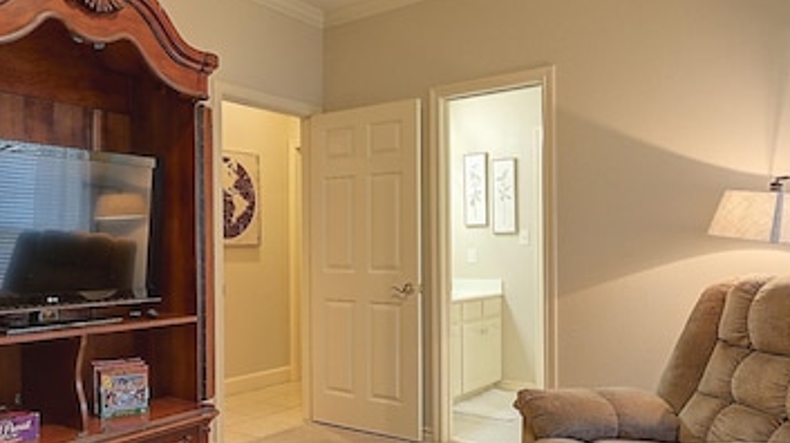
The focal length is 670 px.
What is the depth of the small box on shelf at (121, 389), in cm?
277.1
